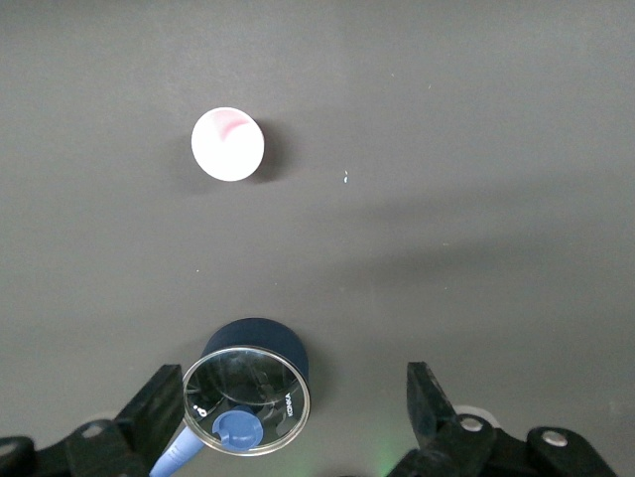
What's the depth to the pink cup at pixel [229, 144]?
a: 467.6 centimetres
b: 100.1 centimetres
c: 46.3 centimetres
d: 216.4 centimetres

c

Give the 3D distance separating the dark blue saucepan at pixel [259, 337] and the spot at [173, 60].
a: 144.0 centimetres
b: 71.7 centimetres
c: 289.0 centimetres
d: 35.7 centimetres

d

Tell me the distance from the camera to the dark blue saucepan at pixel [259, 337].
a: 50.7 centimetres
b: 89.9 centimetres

a

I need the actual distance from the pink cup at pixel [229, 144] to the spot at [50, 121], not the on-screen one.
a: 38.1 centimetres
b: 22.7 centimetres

b

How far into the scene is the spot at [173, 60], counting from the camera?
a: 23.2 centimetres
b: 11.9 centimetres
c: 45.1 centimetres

c

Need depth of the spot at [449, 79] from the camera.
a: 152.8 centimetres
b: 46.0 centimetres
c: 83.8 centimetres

b

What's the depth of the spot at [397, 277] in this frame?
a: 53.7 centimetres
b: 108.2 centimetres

a

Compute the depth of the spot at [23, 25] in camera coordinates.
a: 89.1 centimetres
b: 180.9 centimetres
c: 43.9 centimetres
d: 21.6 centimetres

c

